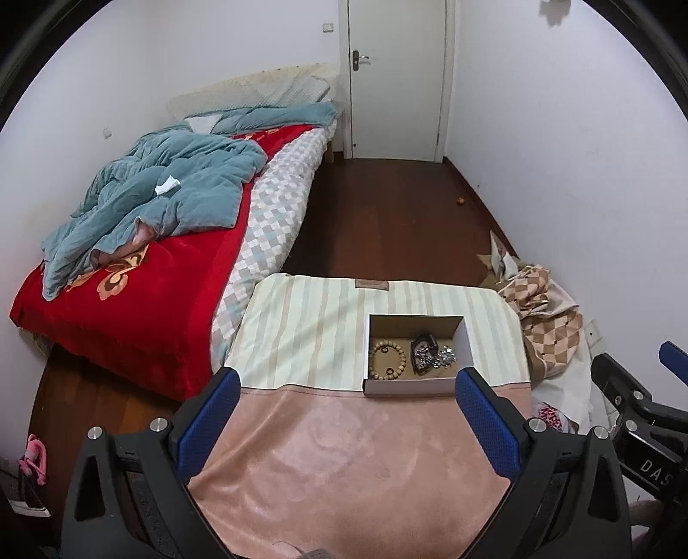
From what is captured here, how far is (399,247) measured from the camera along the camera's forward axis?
4.602 ft

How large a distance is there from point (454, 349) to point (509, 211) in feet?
4.026

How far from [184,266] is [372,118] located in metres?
2.108

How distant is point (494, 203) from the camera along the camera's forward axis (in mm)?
1438

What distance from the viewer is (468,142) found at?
164.3 cm

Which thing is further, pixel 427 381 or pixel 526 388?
pixel 526 388

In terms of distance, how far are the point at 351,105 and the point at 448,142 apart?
0.954m

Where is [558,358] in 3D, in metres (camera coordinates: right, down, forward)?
(0.714, 0.224, 0.654)

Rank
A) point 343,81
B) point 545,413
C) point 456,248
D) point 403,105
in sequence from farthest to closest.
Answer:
point 403,105 > point 343,81 > point 456,248 > point 545,413

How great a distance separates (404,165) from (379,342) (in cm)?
213.8

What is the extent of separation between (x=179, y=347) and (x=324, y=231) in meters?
1.162

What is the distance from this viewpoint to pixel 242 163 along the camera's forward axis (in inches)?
31.99

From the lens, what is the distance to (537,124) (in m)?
0.816

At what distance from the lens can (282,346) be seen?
1.591 ft

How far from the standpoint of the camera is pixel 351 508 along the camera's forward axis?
0.983ft

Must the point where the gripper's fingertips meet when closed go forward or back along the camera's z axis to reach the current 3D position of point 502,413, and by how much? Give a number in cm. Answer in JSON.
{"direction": "back", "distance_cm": 5.6}

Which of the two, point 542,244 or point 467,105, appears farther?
point 467,105

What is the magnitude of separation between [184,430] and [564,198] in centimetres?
127.7

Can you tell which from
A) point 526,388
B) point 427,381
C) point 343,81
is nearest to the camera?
point 427,381

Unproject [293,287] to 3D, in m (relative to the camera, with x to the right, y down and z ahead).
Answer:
(-0.118, -0.011, 0.593)

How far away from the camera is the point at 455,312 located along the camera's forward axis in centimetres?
53.9

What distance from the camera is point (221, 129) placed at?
1.599m

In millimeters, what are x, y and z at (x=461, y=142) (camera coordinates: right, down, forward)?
(951, -1233, 1781)

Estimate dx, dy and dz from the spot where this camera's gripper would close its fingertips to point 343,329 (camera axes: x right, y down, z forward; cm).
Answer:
(-0.4, 3.9, 38.3)

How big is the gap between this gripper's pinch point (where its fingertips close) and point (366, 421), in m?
0.324

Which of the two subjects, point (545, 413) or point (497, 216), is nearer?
point (545, 413)

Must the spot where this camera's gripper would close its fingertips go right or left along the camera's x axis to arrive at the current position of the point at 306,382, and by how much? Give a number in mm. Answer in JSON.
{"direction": "left", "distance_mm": 68}
